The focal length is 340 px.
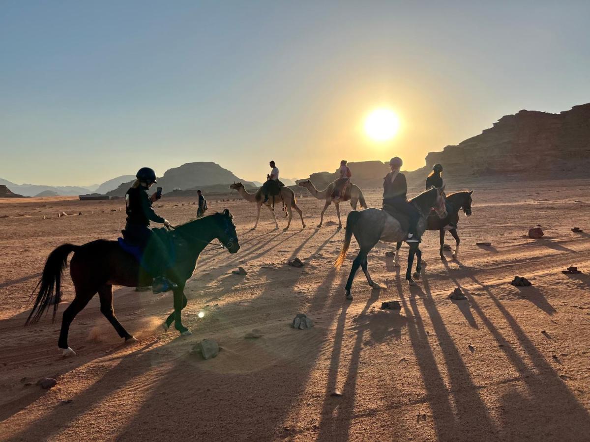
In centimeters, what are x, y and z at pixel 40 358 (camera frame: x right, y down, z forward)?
(-402, 218, 543)

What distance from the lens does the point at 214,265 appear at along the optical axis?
448 inches

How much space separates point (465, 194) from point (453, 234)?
1779 millimetres

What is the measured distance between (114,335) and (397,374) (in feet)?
16.3

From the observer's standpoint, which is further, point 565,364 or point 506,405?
point 565,364

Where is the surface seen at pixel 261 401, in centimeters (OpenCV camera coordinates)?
(-41, 222, 421)

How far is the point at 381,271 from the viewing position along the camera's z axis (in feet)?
33.3

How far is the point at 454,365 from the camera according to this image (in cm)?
486

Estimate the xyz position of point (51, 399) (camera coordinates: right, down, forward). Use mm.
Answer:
(-3082, 2261, 4352)

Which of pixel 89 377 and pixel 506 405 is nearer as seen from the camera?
pixel 506 405

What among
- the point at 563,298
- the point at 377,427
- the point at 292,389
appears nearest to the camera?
the point at 377,427

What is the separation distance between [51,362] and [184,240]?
2724mm

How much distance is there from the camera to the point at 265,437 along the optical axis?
11.9ft

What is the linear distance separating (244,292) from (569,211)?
76.6 ft

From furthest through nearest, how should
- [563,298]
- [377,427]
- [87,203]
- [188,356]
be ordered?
1. [87,203]
2. [563,298]
3. [188,356]
4. [377,427]

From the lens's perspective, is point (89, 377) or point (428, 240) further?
point (428, 240)

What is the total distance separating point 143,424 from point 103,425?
448 millimetres

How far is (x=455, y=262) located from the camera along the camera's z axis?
10883 mm

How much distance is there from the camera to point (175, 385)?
15.1ft

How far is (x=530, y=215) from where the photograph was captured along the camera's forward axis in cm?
2092

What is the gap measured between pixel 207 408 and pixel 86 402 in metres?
1.56

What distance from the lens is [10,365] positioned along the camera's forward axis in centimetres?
522

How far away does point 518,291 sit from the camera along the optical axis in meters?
7.70
